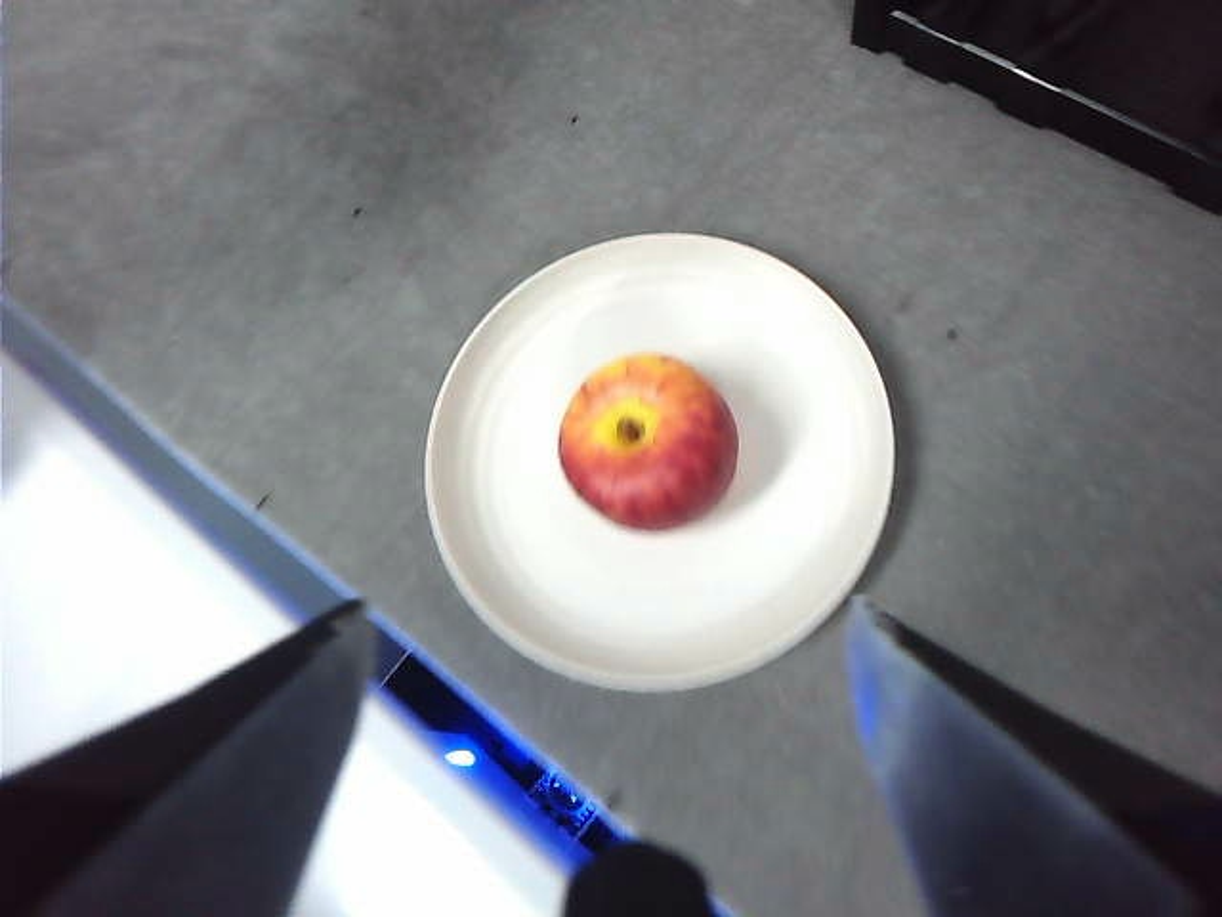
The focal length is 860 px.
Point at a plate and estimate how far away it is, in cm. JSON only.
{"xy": [613, 606], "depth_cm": 36.5}
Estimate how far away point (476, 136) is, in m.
0.44
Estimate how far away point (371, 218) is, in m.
0.44
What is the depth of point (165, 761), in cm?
8.1
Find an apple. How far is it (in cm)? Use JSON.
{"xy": [646, 428], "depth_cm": 32.5}
